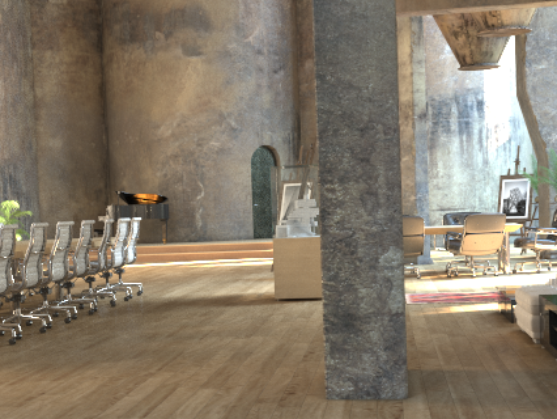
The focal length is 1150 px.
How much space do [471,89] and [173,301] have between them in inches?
603

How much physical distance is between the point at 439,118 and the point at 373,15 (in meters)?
21.2

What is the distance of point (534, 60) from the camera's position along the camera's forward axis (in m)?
20.2

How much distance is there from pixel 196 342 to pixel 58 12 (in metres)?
20.8

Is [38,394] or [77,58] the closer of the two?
[38,394]

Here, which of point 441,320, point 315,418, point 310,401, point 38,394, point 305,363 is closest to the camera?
point 315,418

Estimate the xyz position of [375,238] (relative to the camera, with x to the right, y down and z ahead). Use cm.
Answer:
(52, 16, 634)

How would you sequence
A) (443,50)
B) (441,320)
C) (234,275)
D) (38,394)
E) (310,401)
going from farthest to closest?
(443,50), (234,275), (441,320), (38,394), (310,401)

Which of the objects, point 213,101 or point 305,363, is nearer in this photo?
point 305,363

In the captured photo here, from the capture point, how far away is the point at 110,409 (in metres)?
6.22

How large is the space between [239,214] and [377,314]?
21.6 metres

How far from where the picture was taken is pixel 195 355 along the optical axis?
8.48 metres

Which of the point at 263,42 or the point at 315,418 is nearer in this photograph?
the point at 315,418

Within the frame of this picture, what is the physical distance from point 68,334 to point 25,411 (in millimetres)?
4090

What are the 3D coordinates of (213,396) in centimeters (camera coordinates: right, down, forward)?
(-37, 108, 659)

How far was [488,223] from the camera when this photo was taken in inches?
631

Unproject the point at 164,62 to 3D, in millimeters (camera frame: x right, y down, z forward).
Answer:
(-2785, -3554, 27887)

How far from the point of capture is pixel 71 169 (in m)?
28.8

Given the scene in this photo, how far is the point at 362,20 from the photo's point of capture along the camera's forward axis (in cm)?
634

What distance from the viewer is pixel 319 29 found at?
251 inches

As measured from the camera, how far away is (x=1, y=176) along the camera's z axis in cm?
2560

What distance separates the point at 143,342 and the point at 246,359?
155cm

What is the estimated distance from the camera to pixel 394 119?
633 centimetres
